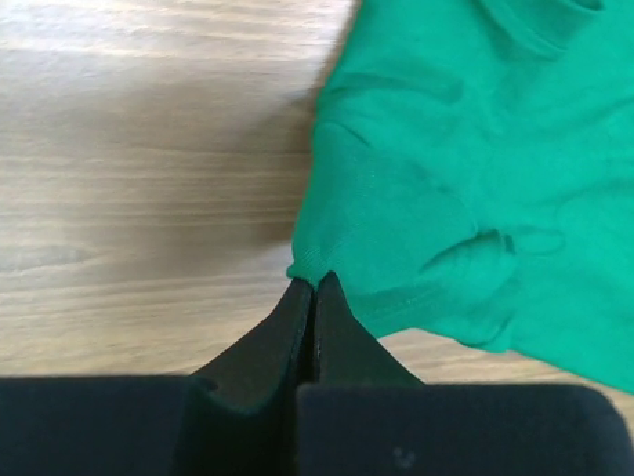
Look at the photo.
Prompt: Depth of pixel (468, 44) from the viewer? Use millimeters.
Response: Somewhere near 249 mm.

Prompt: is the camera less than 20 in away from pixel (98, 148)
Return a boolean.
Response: true

